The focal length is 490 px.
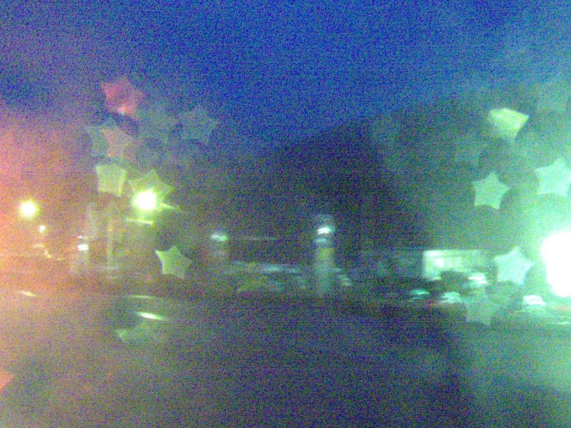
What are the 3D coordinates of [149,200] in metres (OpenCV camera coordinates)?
(-18.80, -1.79, 72.82)

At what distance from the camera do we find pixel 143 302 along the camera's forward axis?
1193cm

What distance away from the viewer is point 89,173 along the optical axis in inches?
3238

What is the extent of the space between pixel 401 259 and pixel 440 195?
4401 centimetres

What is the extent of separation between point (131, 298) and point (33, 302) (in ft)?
6.77

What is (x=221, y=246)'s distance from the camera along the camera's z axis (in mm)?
45648

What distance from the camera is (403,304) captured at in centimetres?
1034

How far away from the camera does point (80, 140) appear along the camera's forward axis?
3374 millimetres

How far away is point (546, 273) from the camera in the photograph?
47.0 m

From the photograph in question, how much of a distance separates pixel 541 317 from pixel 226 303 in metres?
6.99

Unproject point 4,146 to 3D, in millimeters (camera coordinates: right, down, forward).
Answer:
(-1836, -430, 3567)

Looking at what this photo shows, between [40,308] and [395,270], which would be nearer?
[40,308]

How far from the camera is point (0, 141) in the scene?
3.68m

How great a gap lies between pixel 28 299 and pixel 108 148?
11014 mm

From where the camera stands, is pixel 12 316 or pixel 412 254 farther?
pixel 412 254

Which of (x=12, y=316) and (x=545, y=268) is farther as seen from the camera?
(x=545, y=268)

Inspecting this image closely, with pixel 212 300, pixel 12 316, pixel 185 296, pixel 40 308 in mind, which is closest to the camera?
pixel 12 316

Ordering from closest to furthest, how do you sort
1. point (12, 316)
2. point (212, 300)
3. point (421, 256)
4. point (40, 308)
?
point (12, 316) < point (40, 308) < point (212, 300) < point (421, 256)

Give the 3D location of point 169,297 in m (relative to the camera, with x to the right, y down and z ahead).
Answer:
(-2.98, 2.15, 13.34)

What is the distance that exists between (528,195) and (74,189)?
70.8 m

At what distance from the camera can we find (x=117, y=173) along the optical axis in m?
73.6

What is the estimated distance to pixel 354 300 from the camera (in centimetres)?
1139

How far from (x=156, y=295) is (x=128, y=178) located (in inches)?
2454
